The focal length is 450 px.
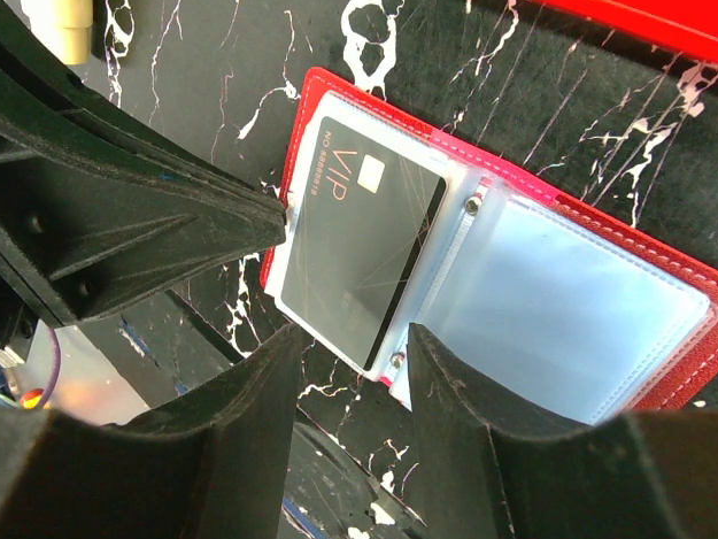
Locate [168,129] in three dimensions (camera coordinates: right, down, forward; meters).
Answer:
(-0.100, -0.073, 0.236)

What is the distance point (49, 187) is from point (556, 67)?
150 millimetres

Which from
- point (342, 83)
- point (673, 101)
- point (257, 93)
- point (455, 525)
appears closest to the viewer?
point (455, 525)

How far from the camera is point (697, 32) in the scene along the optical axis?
77 mm

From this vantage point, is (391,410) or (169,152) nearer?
(169,152)

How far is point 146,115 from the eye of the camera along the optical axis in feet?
0.801

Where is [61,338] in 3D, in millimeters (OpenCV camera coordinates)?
(-302, 70, 450)

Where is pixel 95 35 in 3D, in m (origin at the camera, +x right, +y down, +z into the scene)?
(-0.147, -0.131, 0.250)

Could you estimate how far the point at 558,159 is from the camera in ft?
0.421

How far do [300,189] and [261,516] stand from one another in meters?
0.119

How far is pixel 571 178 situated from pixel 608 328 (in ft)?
0.141

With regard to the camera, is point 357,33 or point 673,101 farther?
point 357,33

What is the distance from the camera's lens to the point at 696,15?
7.5cm

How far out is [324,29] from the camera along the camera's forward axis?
0.162 m

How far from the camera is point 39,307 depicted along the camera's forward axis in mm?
146

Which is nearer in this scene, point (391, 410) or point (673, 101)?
point (673, 101)

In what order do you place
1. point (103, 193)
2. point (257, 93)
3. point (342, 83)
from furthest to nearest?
point (257, 93) > point (342, 83) > point (103, 193)

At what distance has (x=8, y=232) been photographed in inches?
4.89

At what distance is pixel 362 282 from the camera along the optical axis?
0.555 feet

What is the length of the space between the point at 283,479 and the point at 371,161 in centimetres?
10.1

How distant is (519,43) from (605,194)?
0.049 m

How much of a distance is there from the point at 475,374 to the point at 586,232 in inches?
2.10

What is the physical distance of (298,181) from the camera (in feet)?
0.579
